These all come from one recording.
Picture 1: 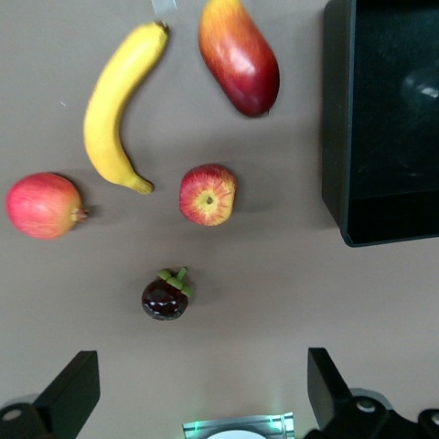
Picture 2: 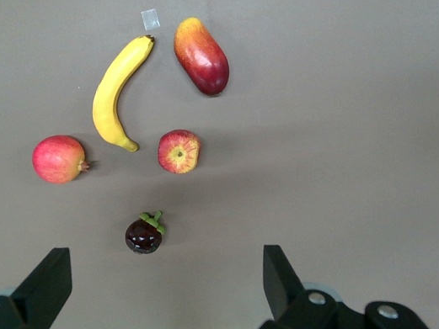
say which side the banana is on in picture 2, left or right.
Left.
